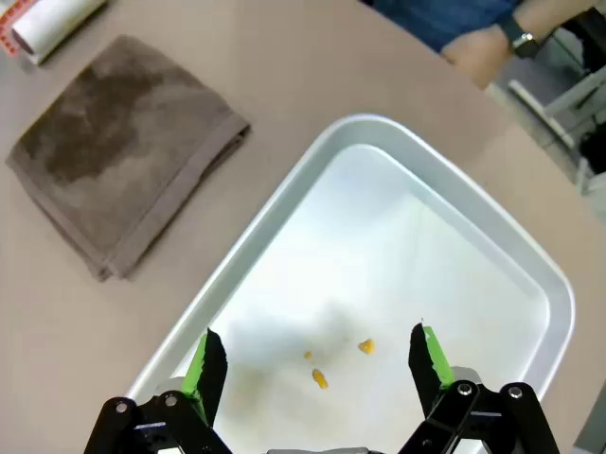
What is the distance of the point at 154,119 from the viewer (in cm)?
24.6

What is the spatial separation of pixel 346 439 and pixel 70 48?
17.40 inches

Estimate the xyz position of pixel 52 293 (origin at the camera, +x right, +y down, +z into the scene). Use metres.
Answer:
(-0.202, 0.048, 0.224)

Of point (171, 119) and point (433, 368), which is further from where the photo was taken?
point (171, 119)

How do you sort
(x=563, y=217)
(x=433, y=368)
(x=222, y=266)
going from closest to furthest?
1. (x=433, y=368)
2. (x=222, y=266)
3. (x=563, y=217)

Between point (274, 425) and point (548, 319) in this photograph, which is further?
point (548, 319)

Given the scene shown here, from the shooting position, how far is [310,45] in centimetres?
28.8

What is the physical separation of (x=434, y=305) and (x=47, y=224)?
1.068 ft

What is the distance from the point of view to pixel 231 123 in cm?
25.3

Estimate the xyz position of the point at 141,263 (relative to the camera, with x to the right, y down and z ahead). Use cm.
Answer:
(-12.1, 2.2, 23.9)

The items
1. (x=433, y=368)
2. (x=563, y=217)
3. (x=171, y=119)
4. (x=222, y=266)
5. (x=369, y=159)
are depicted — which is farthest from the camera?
(x=563, y=217)

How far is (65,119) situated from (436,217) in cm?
32.8

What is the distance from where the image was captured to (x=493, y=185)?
291 mm

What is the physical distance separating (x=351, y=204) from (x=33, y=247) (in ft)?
0.878

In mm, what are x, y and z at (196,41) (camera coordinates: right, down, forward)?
(-99, -179, 275)

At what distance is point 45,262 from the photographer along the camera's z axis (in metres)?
0.227

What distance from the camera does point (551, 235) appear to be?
0.961ft

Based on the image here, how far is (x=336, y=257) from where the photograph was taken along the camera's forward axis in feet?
0.841

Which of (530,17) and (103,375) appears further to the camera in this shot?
(530,17)

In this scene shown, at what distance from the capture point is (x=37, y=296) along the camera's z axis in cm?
22.1

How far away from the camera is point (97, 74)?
24.5 centimetres

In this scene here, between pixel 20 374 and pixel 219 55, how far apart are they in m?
0.334

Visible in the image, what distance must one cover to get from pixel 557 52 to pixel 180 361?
2.667 m
